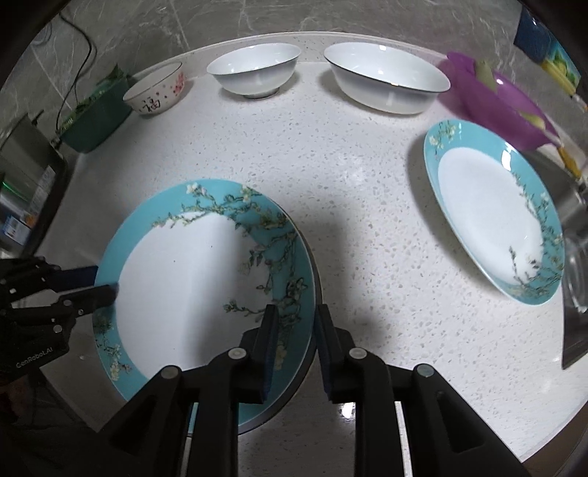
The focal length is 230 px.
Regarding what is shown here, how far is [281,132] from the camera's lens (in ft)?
0.724

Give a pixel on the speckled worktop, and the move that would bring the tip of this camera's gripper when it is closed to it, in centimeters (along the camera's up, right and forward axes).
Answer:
[367,205], offset (7.7, 6.1, 5.3)

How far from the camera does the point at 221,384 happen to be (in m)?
0.061

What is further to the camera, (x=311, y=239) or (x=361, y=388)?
(x=311, y=239)

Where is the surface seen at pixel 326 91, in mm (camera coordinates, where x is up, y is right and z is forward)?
(219, 42, 245)

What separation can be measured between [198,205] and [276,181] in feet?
0.241

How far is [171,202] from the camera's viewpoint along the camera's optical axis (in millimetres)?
174

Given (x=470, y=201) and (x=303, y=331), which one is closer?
(x=303, y=331)

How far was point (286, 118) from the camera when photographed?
9.01 inches

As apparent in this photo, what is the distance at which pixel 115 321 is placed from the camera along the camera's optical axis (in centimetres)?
14.7

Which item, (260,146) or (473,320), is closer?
(473,320)

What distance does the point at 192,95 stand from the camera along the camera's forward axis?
0.279 meters

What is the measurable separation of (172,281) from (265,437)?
14.5cm

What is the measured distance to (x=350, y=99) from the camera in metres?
0.236

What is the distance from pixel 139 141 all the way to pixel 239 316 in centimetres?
31.2

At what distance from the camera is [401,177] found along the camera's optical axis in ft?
0.623

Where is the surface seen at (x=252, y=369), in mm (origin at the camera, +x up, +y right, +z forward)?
(-43, -16, 74)

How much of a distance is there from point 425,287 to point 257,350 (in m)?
0.138
